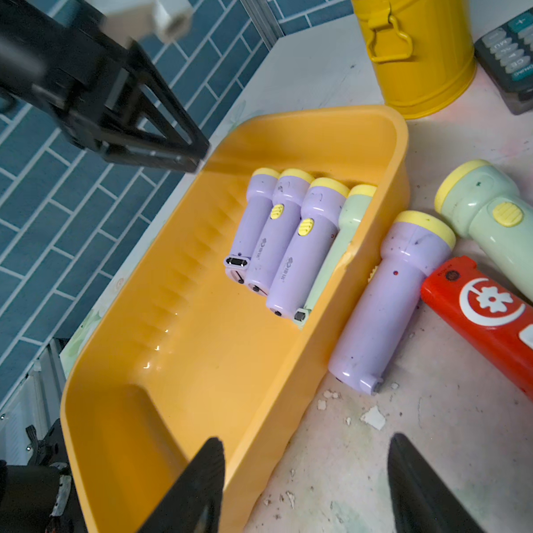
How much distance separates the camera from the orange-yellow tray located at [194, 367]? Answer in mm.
I'd estimate 319 mm.
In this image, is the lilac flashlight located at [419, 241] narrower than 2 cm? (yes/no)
No.
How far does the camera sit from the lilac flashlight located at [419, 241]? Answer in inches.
It's 7.9 in away.
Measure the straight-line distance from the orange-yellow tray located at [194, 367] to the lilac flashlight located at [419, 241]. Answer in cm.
The distance is about 25.1 cm.
